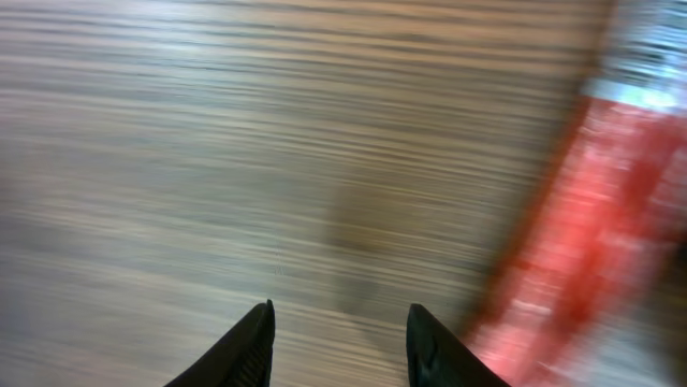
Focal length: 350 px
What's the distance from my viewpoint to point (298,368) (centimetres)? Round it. about 13 cm
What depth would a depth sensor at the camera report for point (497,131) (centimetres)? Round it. about 9 cm
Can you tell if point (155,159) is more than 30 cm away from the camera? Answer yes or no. no
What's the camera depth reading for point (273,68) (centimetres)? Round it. about 10 cm
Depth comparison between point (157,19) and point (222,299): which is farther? point (222,299)
